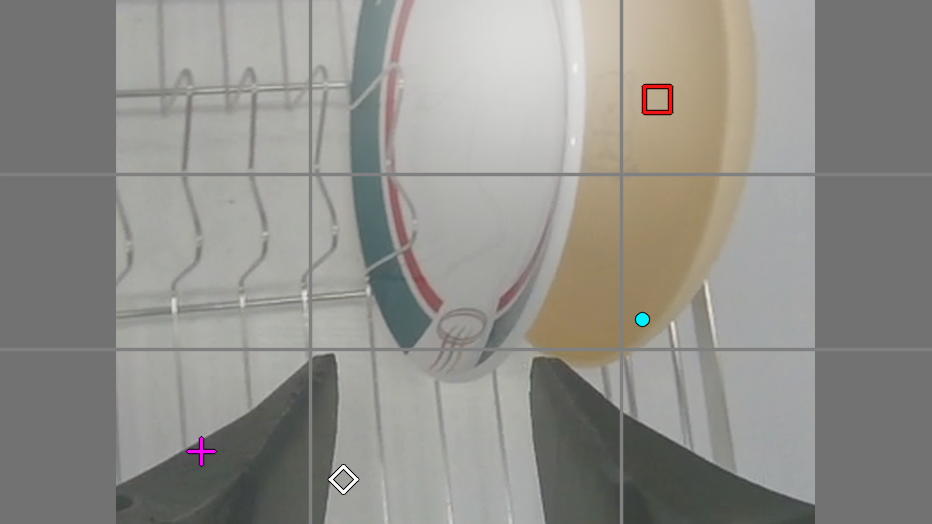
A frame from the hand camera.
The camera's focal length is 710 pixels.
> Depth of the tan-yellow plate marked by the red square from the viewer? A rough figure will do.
248 millimeters
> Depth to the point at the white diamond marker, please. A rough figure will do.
351 millimeters
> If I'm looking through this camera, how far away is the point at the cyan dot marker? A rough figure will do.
247 millimeters
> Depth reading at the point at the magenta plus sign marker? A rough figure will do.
93 millimeters
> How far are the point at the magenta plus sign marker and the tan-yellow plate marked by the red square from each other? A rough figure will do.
202 millimeters
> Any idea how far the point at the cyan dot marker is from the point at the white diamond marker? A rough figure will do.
183 millimeters
